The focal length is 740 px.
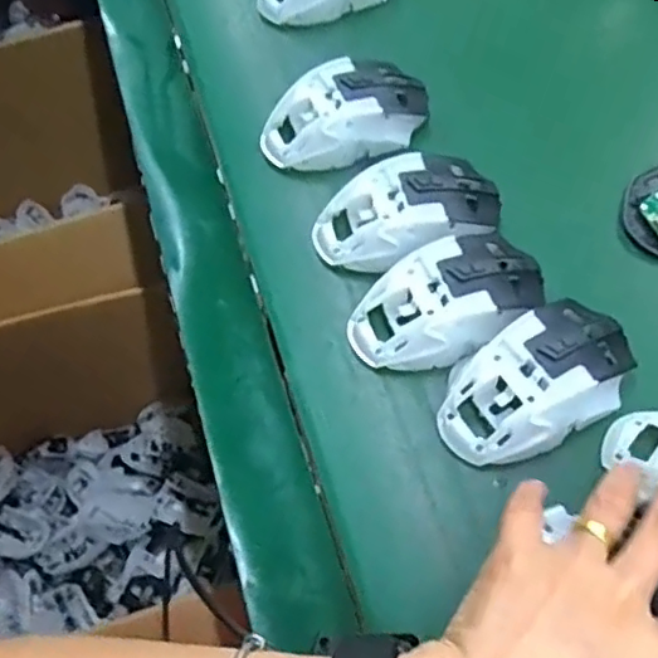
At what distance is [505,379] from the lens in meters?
0.38

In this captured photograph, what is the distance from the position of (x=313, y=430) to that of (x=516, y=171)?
1.019 feet

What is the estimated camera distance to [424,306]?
1.338 feet

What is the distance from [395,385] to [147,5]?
0.37m

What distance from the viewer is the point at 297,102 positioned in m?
0.49

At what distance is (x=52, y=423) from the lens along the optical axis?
111.9 cm

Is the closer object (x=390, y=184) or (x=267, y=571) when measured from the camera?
(x=267, y=571)

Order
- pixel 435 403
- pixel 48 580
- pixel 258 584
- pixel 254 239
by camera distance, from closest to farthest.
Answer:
pixel 258 584 < pixel 435 403 < pixel 254 239 < pixel 48 580

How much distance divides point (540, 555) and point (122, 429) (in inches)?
36.54

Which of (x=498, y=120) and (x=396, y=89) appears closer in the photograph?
(x=396, y=89)

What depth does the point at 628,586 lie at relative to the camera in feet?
0.89

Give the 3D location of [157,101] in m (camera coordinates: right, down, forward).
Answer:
(-0.123, -0.164, 0.536)

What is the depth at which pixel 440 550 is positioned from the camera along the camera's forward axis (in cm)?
37.2

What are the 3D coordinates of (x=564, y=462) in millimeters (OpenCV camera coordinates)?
(125, 71, 385)

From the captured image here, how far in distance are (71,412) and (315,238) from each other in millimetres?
791

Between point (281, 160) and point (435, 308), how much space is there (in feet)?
0.54

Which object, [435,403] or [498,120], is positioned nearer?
[435,403]

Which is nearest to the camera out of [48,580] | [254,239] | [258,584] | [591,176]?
[258,584]

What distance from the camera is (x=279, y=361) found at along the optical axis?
0.43m

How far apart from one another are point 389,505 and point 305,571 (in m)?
0.06

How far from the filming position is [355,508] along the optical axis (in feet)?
1.27

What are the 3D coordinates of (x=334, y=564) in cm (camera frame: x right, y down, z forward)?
(0.3, 12.0, 37.4)

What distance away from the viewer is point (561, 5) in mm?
591
